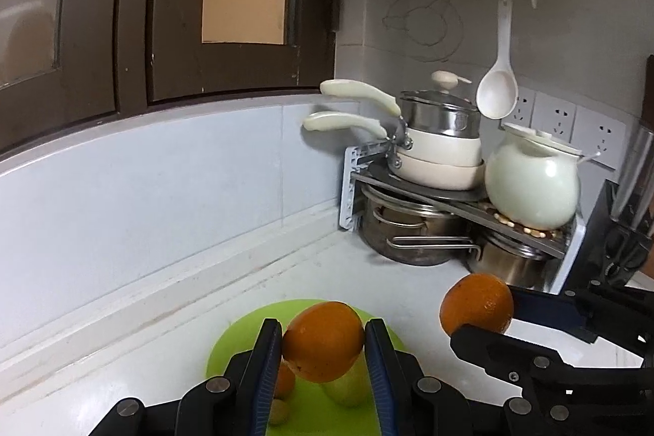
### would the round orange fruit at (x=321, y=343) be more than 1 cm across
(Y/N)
Y.

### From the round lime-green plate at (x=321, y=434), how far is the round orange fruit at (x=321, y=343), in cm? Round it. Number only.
20

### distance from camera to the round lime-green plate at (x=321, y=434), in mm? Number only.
252

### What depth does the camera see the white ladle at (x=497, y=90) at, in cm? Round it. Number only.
39

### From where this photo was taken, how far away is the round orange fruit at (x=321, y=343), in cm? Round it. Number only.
11

